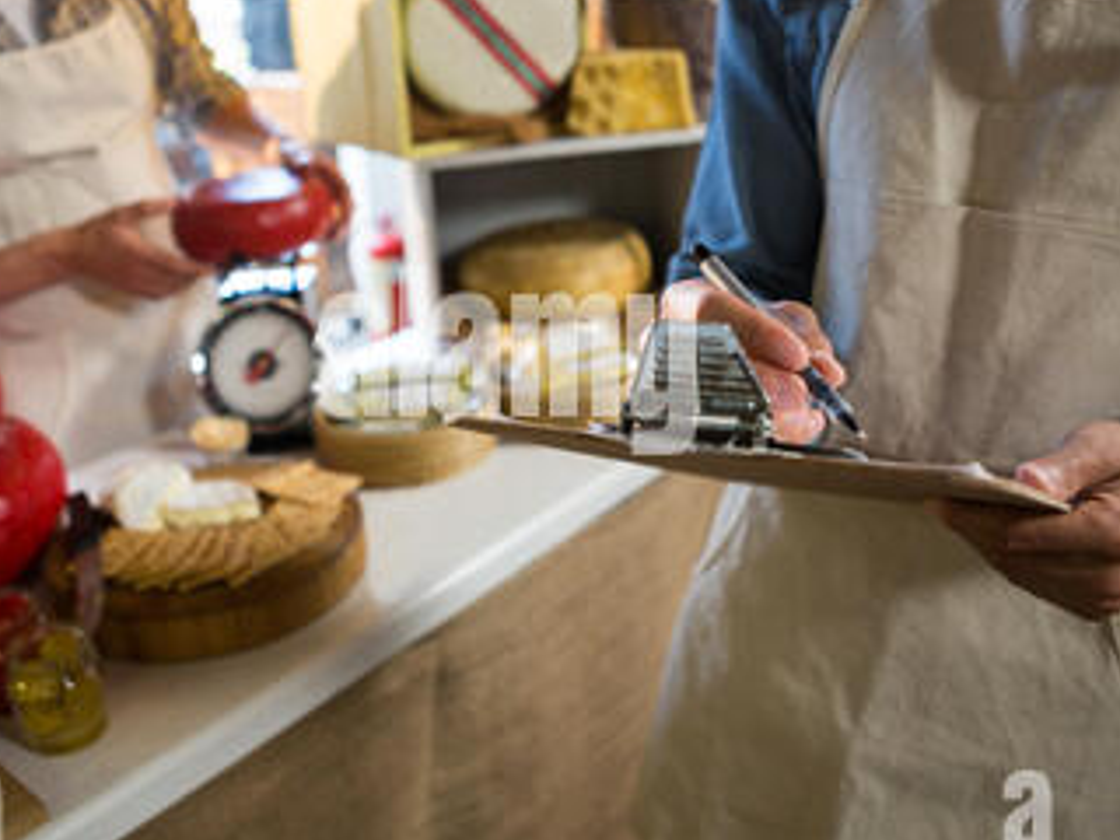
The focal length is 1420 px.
From the lens, the weighing scale is about 48.9 inches away.
Relative to the pen at pixel column 775, row 313, the spot at column 180, row 652 is further back by 13.9 inches.
The wooden tray at pixel column 236, row 607 sits 41.0 inches from the camera.
